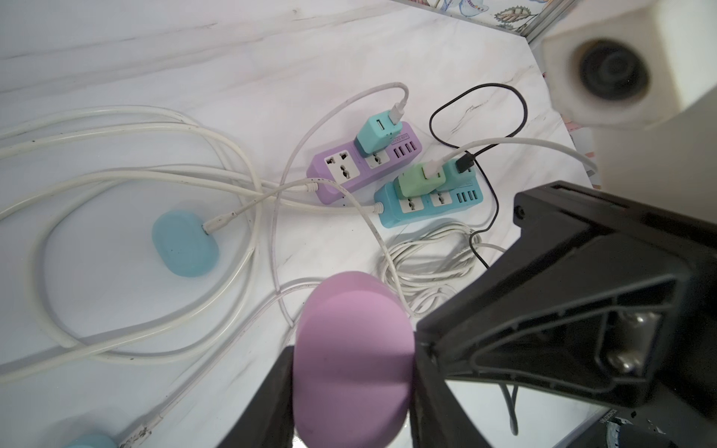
Direction to move the gripper sideways, toward the blue power strip at 409,210: right.
From the jaws, the purple power strip at 340,165 is off to the left as seen in the photo.
The sideways direction that takes the gripper toward the plug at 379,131 is right.
The vertical direction in the picture that takes the blue power strip at 409,210 to the plug is up.
